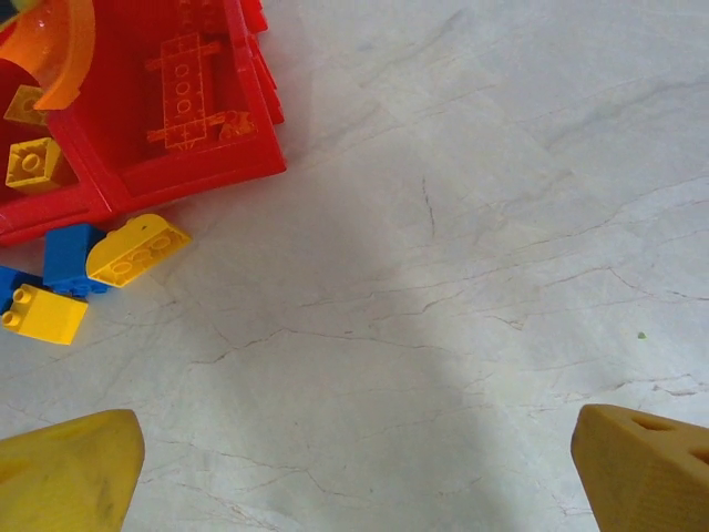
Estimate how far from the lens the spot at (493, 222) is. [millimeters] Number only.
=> 278
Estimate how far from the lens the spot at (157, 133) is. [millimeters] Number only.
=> 310
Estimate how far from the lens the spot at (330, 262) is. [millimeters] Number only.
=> 290
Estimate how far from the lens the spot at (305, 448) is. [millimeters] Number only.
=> 262
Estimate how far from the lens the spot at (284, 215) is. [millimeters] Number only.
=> 305
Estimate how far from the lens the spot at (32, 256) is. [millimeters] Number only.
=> 334
